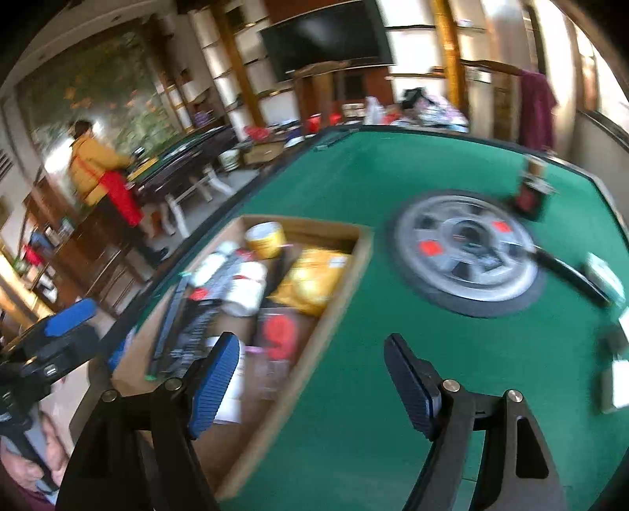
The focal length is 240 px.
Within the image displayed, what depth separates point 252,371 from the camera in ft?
0.692

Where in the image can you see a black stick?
(566,272)

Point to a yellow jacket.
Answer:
(94, 168)

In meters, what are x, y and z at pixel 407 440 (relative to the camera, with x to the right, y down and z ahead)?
(0.075, 0.129, 0.140)

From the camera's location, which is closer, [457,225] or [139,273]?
[457,225]

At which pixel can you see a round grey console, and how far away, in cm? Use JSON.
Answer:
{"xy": [467, 251], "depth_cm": 24.0}

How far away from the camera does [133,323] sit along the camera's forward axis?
12.02 inches

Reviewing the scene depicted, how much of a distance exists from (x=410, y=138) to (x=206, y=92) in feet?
10.480

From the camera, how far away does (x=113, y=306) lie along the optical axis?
151.3cm

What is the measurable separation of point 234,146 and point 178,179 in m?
0.548

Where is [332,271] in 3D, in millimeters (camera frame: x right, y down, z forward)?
(22, 0, 237)

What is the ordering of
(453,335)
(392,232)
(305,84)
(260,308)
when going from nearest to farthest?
(453,335) → (260,308) → (392,232) → (305,84)

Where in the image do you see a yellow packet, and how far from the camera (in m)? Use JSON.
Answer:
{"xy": [314, 281], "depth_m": 0.233}

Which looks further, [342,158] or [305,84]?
[305,84]

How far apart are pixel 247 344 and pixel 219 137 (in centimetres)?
177.6

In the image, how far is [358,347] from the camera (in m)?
0.207

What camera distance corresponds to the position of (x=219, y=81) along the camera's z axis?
82.69 inches

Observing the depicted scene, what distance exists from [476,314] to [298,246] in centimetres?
22.2

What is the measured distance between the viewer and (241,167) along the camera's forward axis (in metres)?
2.769

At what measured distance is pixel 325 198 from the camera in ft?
1.269

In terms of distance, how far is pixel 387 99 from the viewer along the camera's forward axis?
5.552ft
